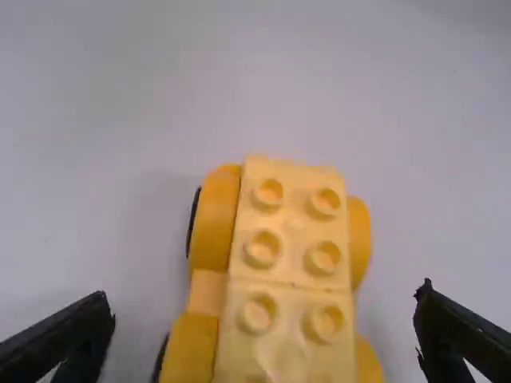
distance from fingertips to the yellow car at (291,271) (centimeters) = 2.3
